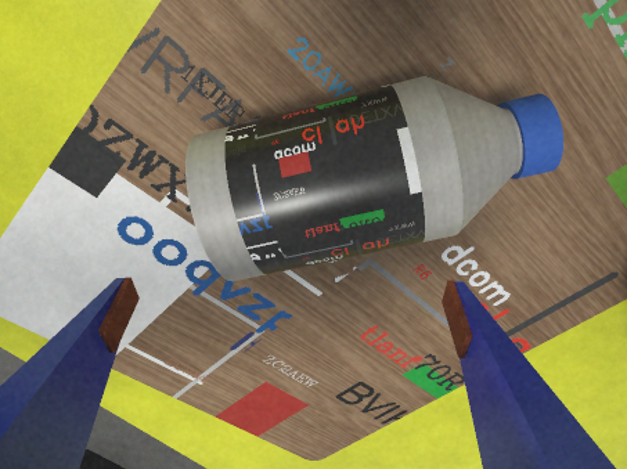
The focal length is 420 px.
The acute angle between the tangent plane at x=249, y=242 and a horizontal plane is 2°.
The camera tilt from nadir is 36°.
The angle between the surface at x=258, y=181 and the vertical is 51°.
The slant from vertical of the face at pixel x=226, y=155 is 27°.
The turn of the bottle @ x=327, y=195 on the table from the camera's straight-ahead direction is 79°.
